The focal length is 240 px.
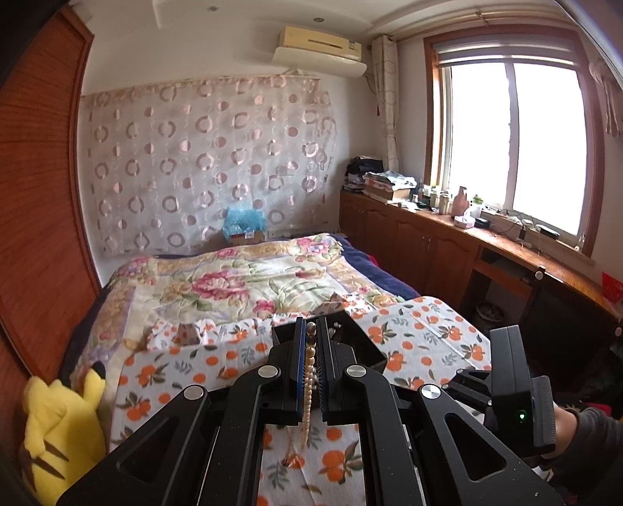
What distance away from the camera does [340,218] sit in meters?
2.419

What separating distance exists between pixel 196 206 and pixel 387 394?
208.8 cm

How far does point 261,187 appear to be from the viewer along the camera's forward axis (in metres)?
2.024

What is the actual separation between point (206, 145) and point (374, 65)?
1767 mm

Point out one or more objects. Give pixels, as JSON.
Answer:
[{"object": "yellow plush toy", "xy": [58, 432]}, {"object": "pearl necklace", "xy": [308, 374]}]

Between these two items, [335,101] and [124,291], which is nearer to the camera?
[124,291]

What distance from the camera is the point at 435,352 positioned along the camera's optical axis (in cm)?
37.2

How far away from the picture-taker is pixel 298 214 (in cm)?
222.3

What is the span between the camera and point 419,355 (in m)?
0.367

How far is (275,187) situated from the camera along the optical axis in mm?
2057

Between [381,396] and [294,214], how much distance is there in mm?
2211

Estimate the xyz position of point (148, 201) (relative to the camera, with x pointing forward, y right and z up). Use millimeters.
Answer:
(1608, -1347, 527)

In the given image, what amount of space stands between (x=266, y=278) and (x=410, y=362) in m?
0.899

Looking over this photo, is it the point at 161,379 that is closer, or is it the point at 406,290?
the point at 161,379

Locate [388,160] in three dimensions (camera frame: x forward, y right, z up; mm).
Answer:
(2005, 714, 968)

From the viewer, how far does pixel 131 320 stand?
2.364 feet

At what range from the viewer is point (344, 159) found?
2200 mm

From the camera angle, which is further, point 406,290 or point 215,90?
point 215,90
